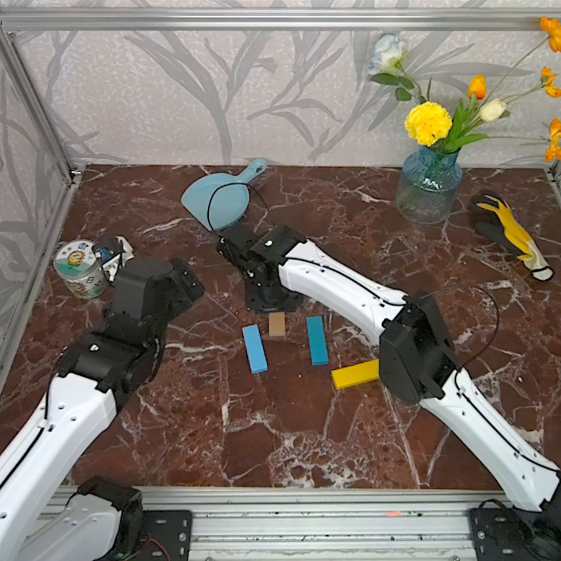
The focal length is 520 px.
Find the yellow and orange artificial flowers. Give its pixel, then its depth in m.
(430, 121), 0.890 m
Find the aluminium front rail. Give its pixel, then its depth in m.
(331, 532), 0.767 m
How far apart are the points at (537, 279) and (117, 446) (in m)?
0.837
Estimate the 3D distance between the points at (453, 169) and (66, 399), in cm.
81.7
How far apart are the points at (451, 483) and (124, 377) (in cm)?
55.3
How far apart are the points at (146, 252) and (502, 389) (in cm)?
73.5
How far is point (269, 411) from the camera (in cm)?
87.4
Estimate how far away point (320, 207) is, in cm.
116.3
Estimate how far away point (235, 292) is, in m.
1.027
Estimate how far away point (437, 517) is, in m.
0.784
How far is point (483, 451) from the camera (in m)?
0.657
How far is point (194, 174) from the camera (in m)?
1.232
